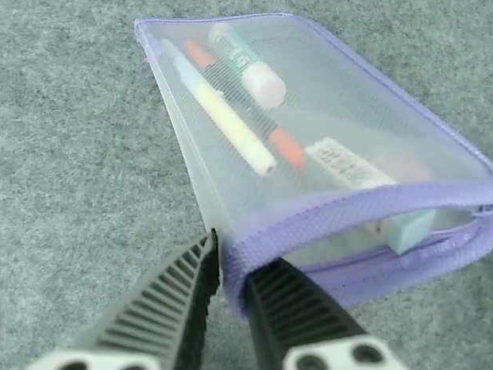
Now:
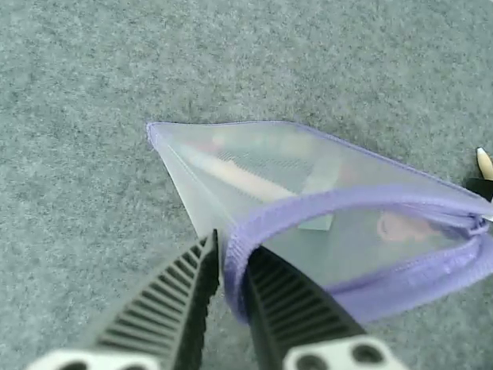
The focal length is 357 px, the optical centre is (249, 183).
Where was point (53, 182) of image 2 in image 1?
[23, 157]
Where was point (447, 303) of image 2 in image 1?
hidden
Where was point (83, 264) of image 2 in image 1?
[68, 243]
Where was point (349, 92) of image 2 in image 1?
[357, 23]
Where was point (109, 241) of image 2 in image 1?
[93, 217]
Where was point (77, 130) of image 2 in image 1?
[41, 95]
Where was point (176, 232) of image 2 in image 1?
[165, 202]
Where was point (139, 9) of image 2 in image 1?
out of view
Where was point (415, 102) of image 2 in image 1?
[437, 30]
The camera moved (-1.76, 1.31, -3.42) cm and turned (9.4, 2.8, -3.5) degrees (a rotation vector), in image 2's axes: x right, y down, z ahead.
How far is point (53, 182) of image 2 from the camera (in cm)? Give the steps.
Same point in image 1: (23, 157)
Lens distortion: small
Without the rotation = (23, 157) rotated by (-9.4, -2.8, 3.5) degrees = (-2, 201)
Shift in x = -2 - 53 = -55 px
Pixels from centre = -2 - 249 = -251 px
Depth = (focal length * move right - pixels from centre * move ahead) / shift = (357 * (-1.76) - (-251) * (-3.42)) / (-55) = (-628.32 - 858.42) / (-55) = -1486.74 / (-55) = 27.0 cm
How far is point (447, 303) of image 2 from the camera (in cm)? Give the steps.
Same point in image 1: hidden, so can't triangulate
Depth ≈ 33.6 cm
